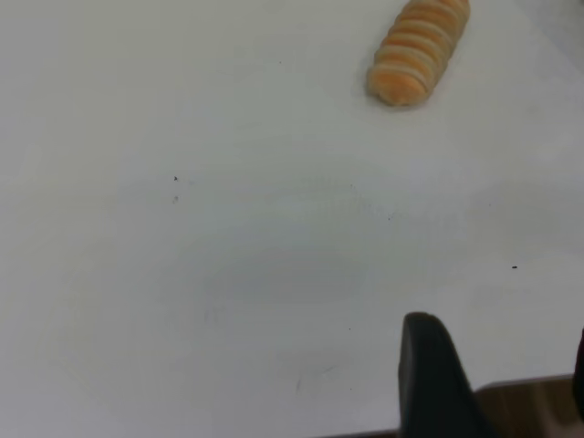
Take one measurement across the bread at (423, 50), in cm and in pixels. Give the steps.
Real span: about 6.4 cm
Opposite edges: (388, 33), (448, 63)
Span in pixels = sqrt((448 - 388)^2 + (63 - 33)^2) = 67 px
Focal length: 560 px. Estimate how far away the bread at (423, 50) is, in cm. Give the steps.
Depth = focal length * real span / span in pixels = 560 * 6.4 / 67 = 53.5 cm
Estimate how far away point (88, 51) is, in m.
0.57
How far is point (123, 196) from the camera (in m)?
0.49
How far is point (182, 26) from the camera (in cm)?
58.7
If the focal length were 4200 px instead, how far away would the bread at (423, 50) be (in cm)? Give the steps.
Depth = focal length * real span / span in pixels = 4200 * 6.4 / 67 = 401.2 cm
